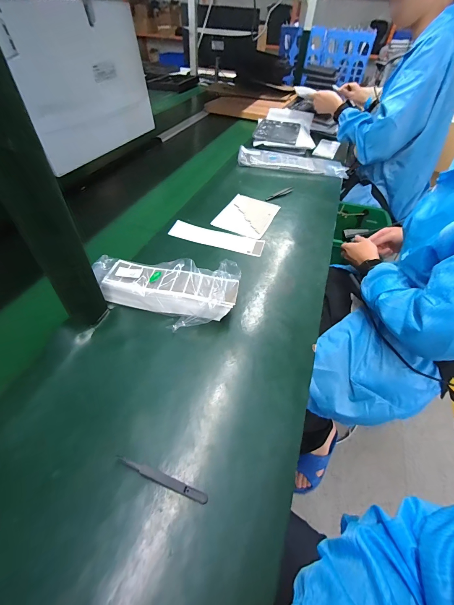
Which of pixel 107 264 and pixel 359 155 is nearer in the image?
pixel 107 264

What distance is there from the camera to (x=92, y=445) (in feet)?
1.093

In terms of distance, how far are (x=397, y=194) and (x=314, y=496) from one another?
115.4cm

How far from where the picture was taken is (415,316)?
0.443 metres

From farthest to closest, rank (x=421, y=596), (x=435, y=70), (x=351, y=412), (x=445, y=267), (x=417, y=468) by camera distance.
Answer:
1. (x=417, y=468)
2. (x=435, y=70)
3. (x=351, y=412)
4. (x=445, y=267)
5. (x=421, y=596)

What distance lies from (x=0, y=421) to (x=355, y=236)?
2.748 feet

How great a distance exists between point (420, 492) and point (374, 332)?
2.533 ft

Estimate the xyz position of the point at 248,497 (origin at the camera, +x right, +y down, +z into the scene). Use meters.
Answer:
(0.025, 0.224, 0.314)

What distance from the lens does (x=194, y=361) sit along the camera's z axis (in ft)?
1.420

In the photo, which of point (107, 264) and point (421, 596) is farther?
point (107, 264)

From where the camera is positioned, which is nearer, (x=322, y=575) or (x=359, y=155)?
(x=322, y=575)

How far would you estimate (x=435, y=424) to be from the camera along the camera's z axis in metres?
1.112

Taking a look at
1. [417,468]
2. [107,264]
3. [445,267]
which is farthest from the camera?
[417,468]

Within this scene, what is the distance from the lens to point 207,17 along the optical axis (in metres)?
1.635

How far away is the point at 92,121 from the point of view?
2.325 ft

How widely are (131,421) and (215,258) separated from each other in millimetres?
359

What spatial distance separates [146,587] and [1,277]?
81.0 centimetres

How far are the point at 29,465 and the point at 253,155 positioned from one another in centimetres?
100.7

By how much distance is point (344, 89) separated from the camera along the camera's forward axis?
50.11 inches

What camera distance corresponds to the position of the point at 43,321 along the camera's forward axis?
0.837 meters

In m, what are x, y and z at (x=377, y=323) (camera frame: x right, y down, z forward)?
(0.333, 0.047, 0.604)

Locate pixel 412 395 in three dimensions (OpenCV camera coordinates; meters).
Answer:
(0.396, 0.197, 0.583)

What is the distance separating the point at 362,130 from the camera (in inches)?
38.32
